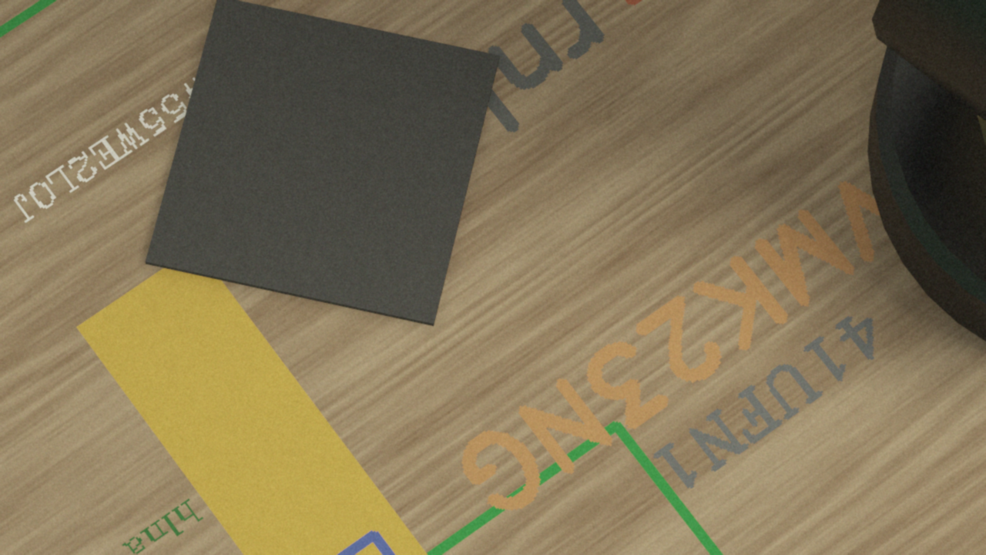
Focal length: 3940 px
**Question:** Estimate depth: the tile at [323, 160]. Report lengths in cm. No need to be exact. Spell it out.
**Answer:** one hundred sixteen centimetres

**Question:** What's the depth of the surface at [264, 240] in this frame? Report lengths in cm. No need to be exact. Spell it out.
**Answer:** one hundred fifteen centimetres

**Question:** is the camera less than 260 centimetres away from the surface at [38, 188]
Yes or no?
**Answer:** yes

**Question:** What's the length of the vector from the surface at [145, 132] to the tile at [323, 160]? Report lengths in cm. No need to be exact. Spell it out.
**Answer:** five centimetres

**Question:** what depth is the surface at [145, 132] at
Report lengths in cm. No need to be exact. Spell it out.
**Answer:** one hundred sixteen centimetres

**Question:** How far is the surface at [38, 188] to the surface at [375, 195]? Report lengths in cm. No need to be exact. Spell it out.
**Answer:** ten centimetres

